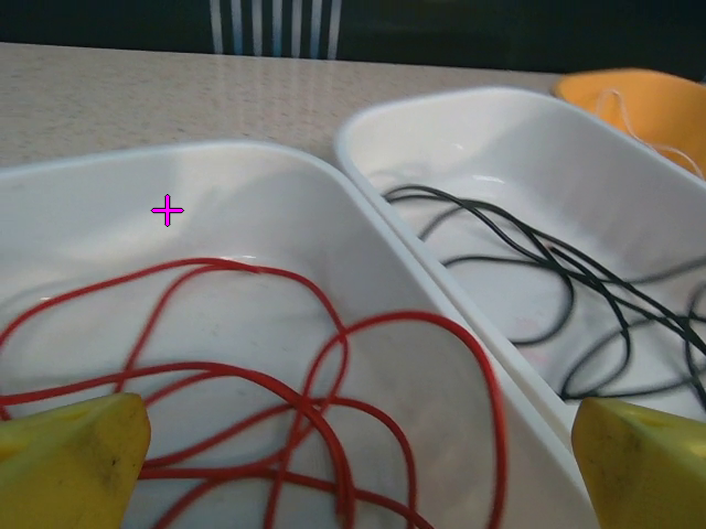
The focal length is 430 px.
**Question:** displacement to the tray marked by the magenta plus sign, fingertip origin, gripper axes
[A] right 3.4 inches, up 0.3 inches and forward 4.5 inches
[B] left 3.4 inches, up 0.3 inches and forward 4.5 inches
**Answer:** B

